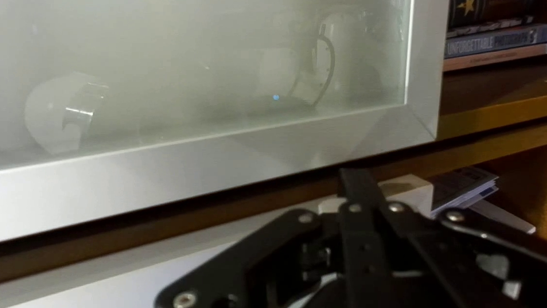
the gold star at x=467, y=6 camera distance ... 384 millimetres
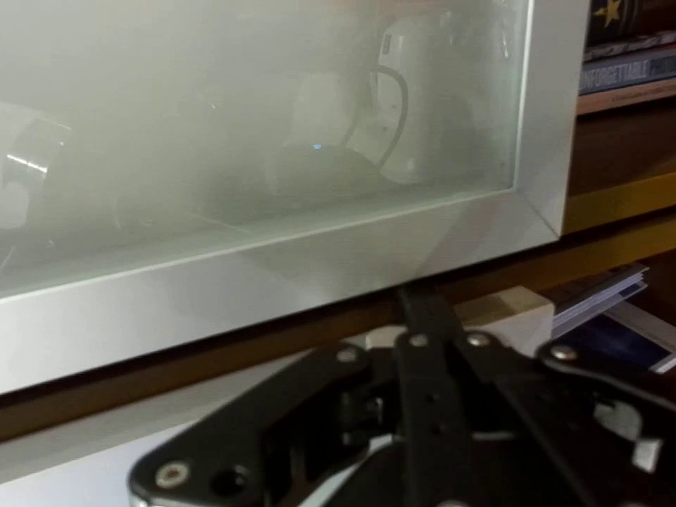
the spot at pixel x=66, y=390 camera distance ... 143 millimetres
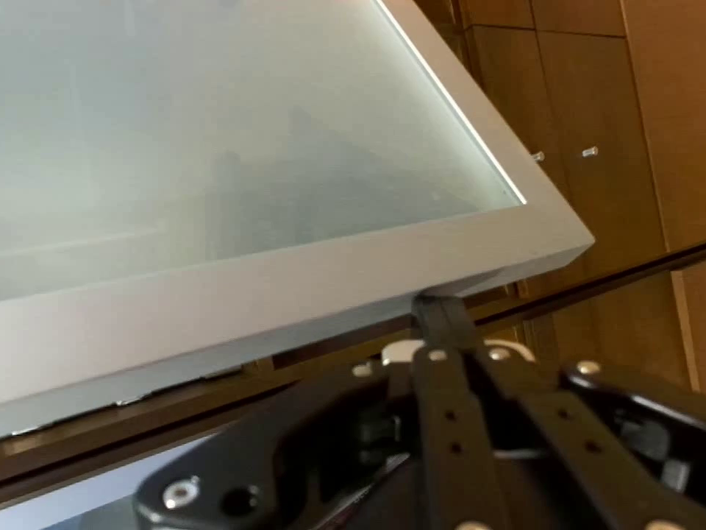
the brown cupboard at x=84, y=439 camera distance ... 410 millimetres
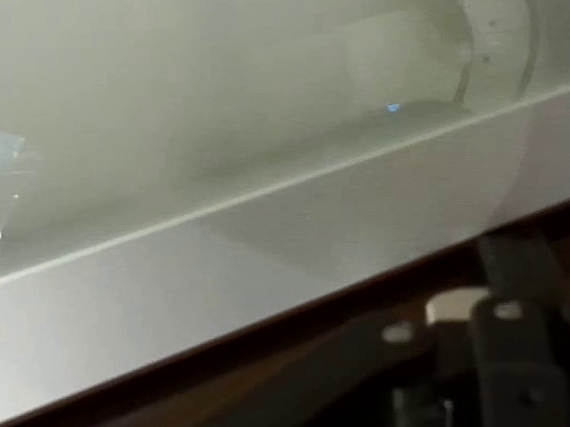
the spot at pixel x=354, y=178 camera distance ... 146 millimetres
